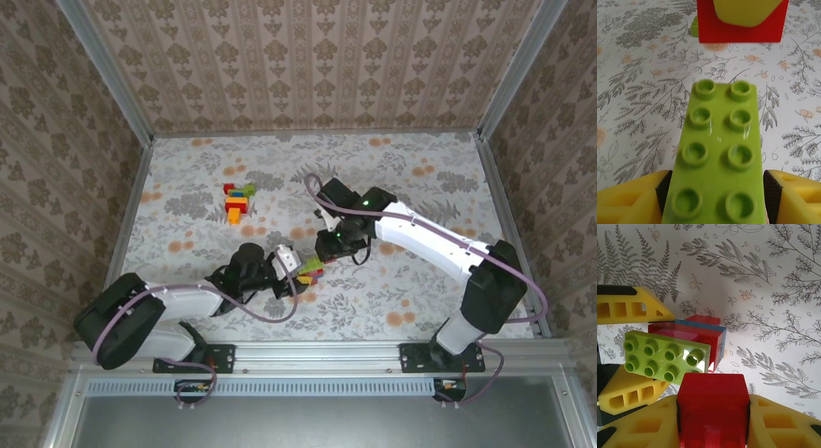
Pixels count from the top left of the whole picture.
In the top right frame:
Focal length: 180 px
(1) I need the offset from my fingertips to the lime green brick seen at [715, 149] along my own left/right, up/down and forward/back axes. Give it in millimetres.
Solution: left: 2 millimetres, up: 30 millimetres and back: 14 millimetres
